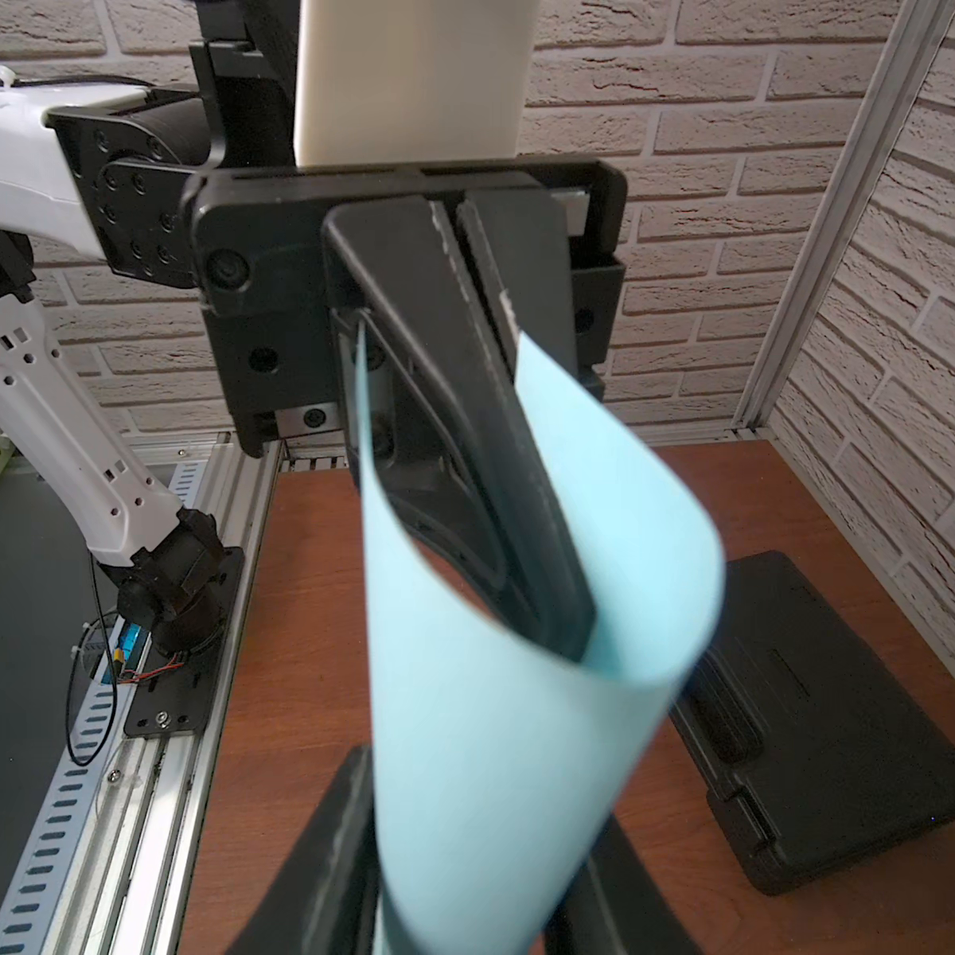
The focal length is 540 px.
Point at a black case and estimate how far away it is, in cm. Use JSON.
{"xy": [824, 727], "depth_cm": 42.2}
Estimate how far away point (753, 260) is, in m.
0.700
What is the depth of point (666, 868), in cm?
41.6
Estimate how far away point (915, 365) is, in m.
0.585
